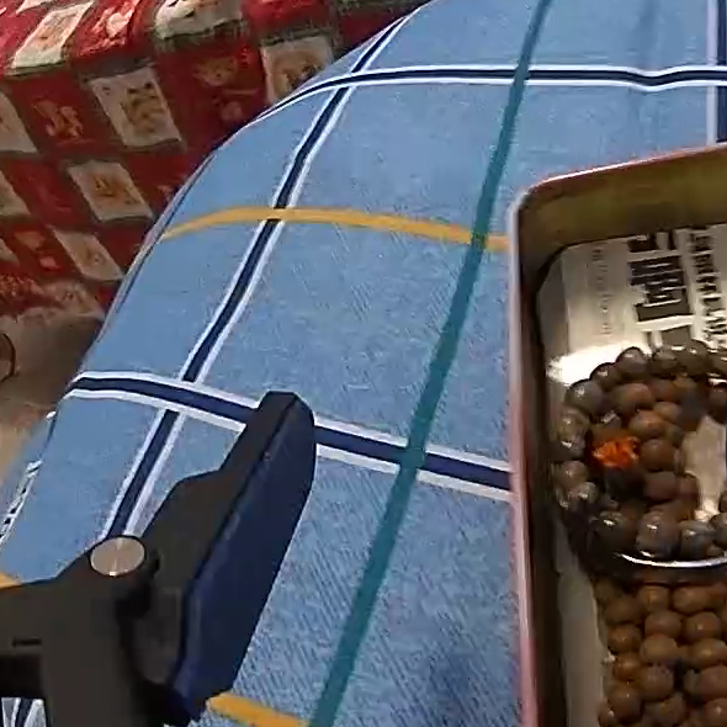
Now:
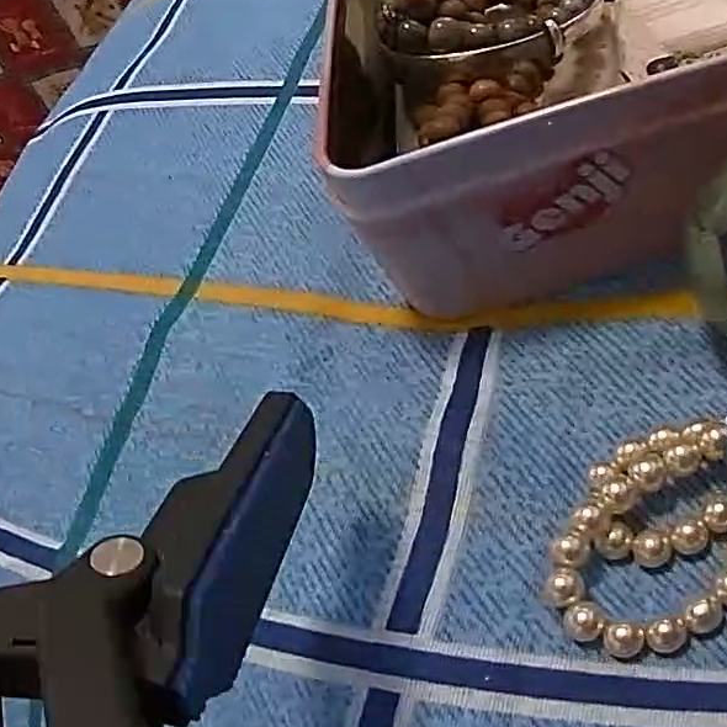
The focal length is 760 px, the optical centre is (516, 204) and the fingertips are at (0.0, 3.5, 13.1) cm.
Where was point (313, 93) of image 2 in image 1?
[446, 474]
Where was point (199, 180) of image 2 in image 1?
[309, 575]
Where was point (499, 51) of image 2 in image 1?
[721, 566]
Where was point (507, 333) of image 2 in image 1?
out of view
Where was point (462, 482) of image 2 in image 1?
out of view
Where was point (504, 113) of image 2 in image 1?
[726, 665]
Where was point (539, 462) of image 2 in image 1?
out of view
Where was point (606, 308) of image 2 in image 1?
out of view
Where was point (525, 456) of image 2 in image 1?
out of view
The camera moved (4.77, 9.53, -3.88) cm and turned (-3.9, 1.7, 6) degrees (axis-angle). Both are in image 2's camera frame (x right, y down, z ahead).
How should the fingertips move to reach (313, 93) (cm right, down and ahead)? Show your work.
Match in image 1: (446, 474)
Lens distortion: small
Without the rotation = (446, 474) rotated by (3.9, -1.7, -6) degrees = (450, 425)
Parallax in y = 425 − 93 = 332 px
Pixels from centre = 425 − 204 = 221 px
Depth = (focal length × move down − pixels from centre × move ahead) ÷ parallax = (760 × 9.53 − 221 × (-3.88)) ÷ 332 = (7242.8 − (-857.48)) ÷ 332 = 8100.28 ÷ 332 = 24.4 cm
Right of the camera ≈ -6.8 cm
Down from the camera ≈ -3.7 cm
From the fingertips = (right, down, depth) − fingertips = (-6.8, -3.7, 24.4) − (0.0, 3.5, 13.1) = (-6.8, -7.2, 11.3) cm
Between the fingers? no
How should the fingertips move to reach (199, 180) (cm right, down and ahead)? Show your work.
Match in image 1: (309, 575)
Lens distortion: too large to triangulate
Depth ≈ 21.4 cm
Right of the camera ≈ -9.6 cm
Down from the camera ≈ -0.7 cm
From the fingertips = (right, down, depth) − fingertips = (-9.6, -0.7, 21.4) − (0.0, 3.5, 13.1) = (-9.6, -4.2, 8.3) cm
Between the fingers? no
